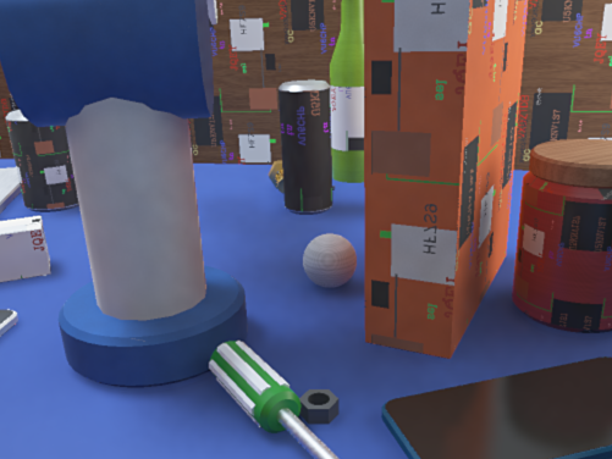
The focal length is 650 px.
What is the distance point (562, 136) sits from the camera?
970 mm

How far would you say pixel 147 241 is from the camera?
0.387 metres

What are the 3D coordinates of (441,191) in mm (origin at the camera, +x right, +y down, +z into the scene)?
(78, -22, 379)

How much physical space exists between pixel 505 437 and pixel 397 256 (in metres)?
0.127

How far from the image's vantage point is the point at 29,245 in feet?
1.827

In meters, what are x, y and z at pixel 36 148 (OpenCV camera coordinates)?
(-0.298, -0.089, 0.721)

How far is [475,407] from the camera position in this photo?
0.348 metres

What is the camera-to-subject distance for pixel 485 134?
0.422m

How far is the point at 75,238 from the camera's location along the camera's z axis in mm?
659

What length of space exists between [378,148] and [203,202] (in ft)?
1.340

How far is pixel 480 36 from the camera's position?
1.227ft

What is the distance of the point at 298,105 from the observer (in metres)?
0.659

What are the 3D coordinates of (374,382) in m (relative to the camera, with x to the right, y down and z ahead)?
(0.041, 0.092, 0.389)

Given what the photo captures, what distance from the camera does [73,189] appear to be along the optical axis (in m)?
0.753
